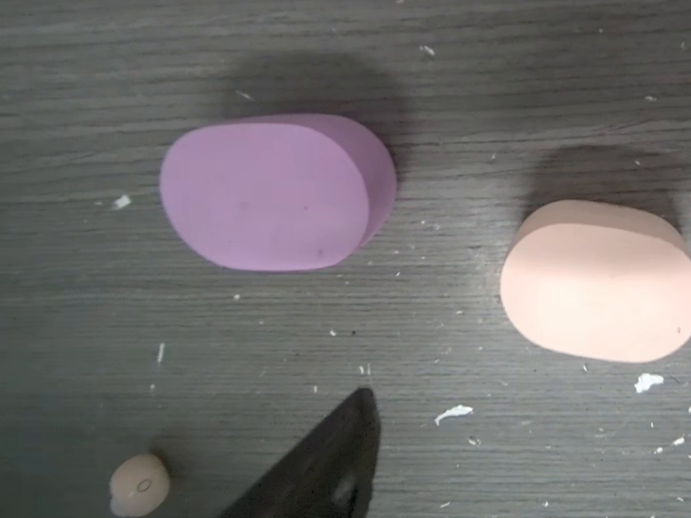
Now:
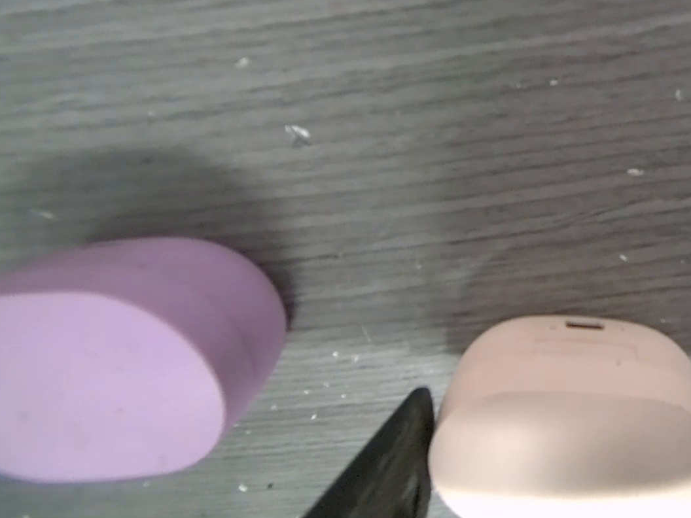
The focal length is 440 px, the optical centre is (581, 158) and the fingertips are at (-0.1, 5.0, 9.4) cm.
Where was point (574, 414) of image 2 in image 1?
[605, 247]
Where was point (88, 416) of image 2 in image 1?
[279, 216]
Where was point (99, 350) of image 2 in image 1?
[299, 168]
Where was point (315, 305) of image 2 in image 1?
[416, 181]
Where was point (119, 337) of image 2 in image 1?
[314, 159]
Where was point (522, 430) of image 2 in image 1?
[568, 258]
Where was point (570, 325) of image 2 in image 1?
[600, 205]
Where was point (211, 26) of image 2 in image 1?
out of view
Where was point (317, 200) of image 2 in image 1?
[431, 100]
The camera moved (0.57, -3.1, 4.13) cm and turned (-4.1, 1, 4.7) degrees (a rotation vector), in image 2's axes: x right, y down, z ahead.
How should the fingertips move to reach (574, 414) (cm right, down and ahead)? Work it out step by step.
In image 1: (605, 247)
Lens distortion: small
Corrected for the turn = (605, 247) rotated by (4.1, -1, -4.7) degrees = (603, 213)
Disparity in y = 213 - 414 = -201 px
Pixels from centre = 213 - 158 = 55 px
Depth = (focal length · move down - pixels from centre · move ahead) / disparity = (440 · (-3.1) - 55 · 4.13) / (-201) = (-1364 - 227.15) / (-201) = -1591.15 / (-201) = 7.9 cm
Right of the camera ≈ -0.1 cm
Down from the camera ≈ 4.3 cm
From the fingertips = (right, down, depth) - fingertips = (-0.1, 4.3, 7.9) - (-0.1, 5.0, 9.4) = (0.0, -0.7, -1.5) cm
Between the fingers? maybe
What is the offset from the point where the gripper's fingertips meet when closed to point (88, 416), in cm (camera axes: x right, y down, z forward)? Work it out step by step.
In image 1: (279, 216)
Lens distortion: small
Corrected for the turn = (279, 216) rotated by (4.1, -1, -4.7) degrees = (275, 210)
Disparity in y = 210 - 416 = -206 px
Pixels from centre = 210 - 158 = 52 px
Depth = (focal length · move down - pixels from centre · move ahead) / disparity = (440 · (-3.1) - 52 · 4.13) / (-206) = (-1364 - 214.76) / (-206) = -1578.76 / (-206) = 7.7 cm
Right of the camera ≈ -8.7 cm
Down from the camera ≈ 4.3 cm
From the fingertips = (right, down, depth) - fingertips = (-8.7, 4.3, 7.7) - (-0.1, 5.0, 9.4) = (-8.6, -0.7, -1.7) cm
Between the fingers? no
